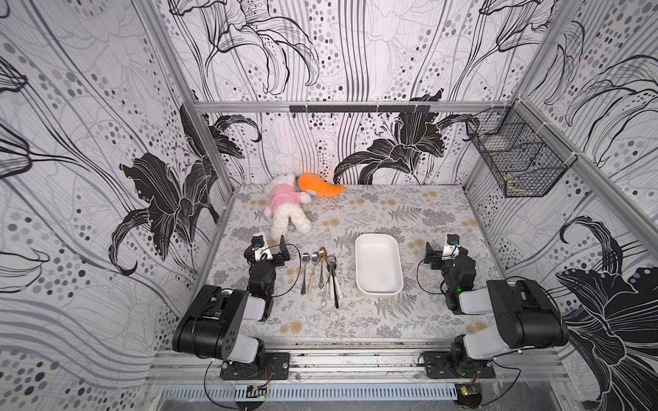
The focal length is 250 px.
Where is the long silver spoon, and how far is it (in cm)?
(306, 257), 97.8 cm
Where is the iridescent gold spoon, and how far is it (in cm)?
(322, 253), 98.9 cm
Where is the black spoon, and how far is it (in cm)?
(333, 291), 90.0 cm
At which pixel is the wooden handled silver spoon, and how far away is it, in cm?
(315, 257), 97.4 cm
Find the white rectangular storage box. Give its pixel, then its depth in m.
(378, 270), 0.944 m
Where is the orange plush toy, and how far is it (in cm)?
(311, 182), 116.9 cm
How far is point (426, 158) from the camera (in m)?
1.160
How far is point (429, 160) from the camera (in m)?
1.167
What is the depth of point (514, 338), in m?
0.450
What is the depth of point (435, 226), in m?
1.090
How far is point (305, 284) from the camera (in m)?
0.926
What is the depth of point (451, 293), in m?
0.730
